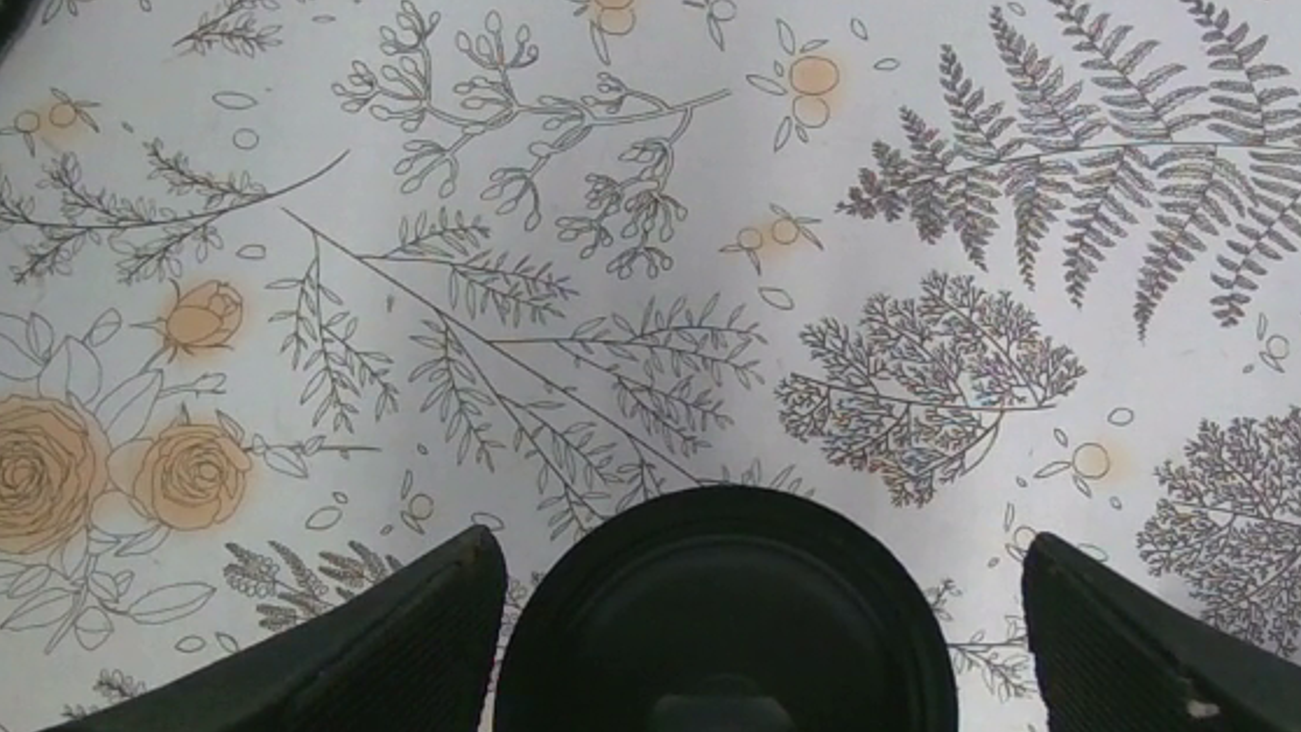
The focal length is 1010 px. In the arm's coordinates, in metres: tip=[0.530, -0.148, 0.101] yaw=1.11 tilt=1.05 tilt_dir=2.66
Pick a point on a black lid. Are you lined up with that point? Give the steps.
Black lid: at (723, 693)
Spot straight below the gripper: (766, 552)
Gap right in the image ~ -0.005 m
Gap up in the image ~ -0.019 m
Image right, in the arm's axes = (cos(yaw), sin(yaw)) = (cos(1.11), sin(1.11)) = (0.445, 0.896)
Image up, in the arm's axes = (-sin(yaw), cos(yaw)) = (-0.896, 0.445)
Move = gap right * image right + gap up * image up = -0.005 * (0.445, 0.896) + (-0.019) * (-0.896, 0.445) = (0.015, -0.013) m
New position = tip + move = (0.530, -0.148) + (0.015, -0.013) = (0.545, -0.161) m
Length of the move = sqrt(0.015**2 + (-0.013)**2) = 0.01985 m
Lined up (within 0.02 m)? 0.01985 < 0.02, so yes
